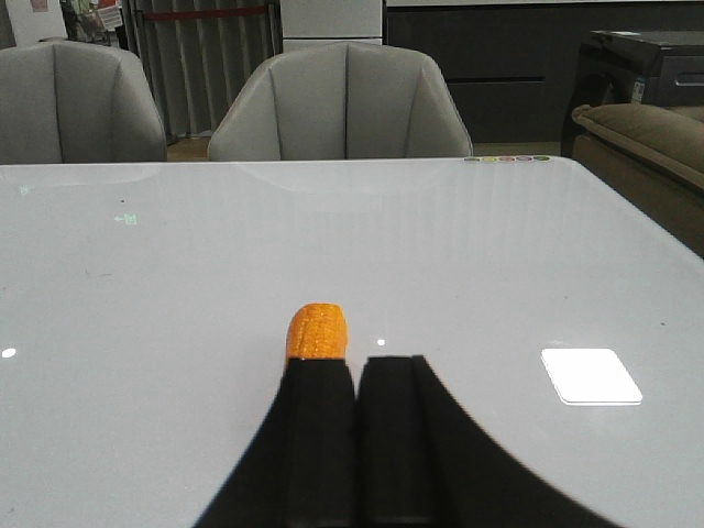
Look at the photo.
- Locate the orange toy corn cob with one point.
- x=318, y=331
- Which is farther out, the surface at x=403, y=418 or the surface at x=174, y=222?
- That would be the surface at x=174, y=222.
- Which is more close to camera, the surface at x=462, y=447 or the surface at x=127, y=449?
- The surface at x=462, y=447 is the nearer one.
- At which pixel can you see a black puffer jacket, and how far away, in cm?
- I can't see the black puffer jacket here.
